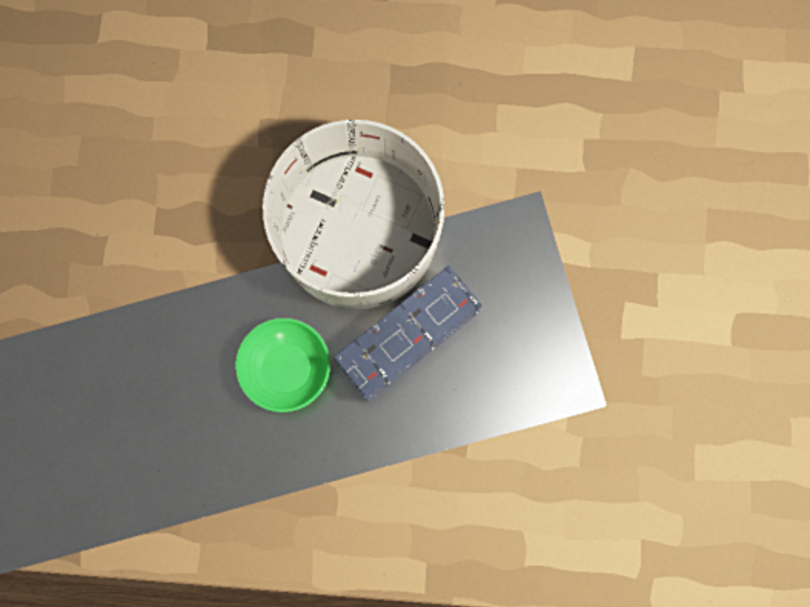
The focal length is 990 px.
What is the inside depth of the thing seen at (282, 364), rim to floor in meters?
0.024
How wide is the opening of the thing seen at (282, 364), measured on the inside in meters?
0.086
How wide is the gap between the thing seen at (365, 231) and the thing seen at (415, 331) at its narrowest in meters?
0.009
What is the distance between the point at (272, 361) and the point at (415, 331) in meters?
0.150
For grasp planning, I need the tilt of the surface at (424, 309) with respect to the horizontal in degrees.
0
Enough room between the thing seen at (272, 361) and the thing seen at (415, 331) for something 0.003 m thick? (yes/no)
yes
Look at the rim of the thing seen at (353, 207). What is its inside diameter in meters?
0.161
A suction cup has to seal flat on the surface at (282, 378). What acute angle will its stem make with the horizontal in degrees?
90
